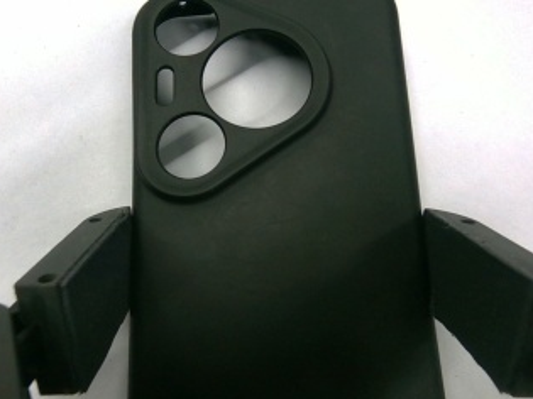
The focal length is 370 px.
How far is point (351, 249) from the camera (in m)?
0.088
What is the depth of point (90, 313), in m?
0.068
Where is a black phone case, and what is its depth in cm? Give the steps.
Pixel: (281, 318)
Endpoints: (134, 202), (418, 202)
Size in the image = 418 − 134 = 284 px
Actual size ≈ 6.9 cm
Depth = focal length × actual size / size in the image = 370 × 6.9 / 284 = 9.0 cm
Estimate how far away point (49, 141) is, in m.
0.108
